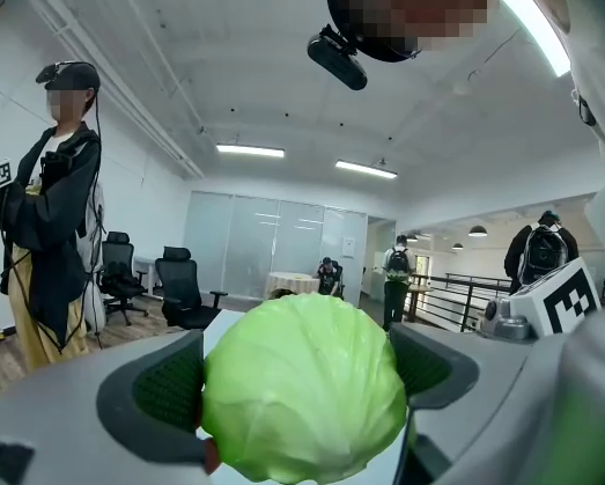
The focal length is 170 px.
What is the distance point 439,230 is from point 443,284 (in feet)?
3.810

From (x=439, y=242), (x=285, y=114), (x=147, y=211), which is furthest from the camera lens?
(x=439, y=242)

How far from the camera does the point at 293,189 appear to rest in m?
3.778

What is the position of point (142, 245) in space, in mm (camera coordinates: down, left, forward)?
(35, 2605, 2247)

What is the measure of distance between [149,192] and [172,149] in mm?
812

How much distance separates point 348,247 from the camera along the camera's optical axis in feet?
12.873

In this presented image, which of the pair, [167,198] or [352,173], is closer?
[167,198]

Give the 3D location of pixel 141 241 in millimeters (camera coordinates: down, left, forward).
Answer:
(-41, 2607, 2225)

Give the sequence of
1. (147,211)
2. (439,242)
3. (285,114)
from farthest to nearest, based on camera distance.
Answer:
(439,242)
(285,114)
(147,211)

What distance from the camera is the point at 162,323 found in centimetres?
170.3

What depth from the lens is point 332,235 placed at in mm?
3887

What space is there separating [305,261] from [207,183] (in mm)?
2766

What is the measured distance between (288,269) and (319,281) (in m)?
0.910

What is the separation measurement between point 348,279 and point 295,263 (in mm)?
1287

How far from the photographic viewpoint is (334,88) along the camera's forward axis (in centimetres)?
209.3

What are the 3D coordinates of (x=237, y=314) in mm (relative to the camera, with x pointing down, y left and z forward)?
(423, 380, 944)

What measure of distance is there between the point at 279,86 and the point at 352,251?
3.453 metres

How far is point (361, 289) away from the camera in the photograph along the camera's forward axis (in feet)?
14.036

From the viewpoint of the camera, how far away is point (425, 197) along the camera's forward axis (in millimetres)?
3385

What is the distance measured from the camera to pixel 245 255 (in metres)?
3.524

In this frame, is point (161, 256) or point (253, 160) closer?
point (161, 256)

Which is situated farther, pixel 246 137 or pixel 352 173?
pixel 352 173

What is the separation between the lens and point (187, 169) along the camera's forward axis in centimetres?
295.5
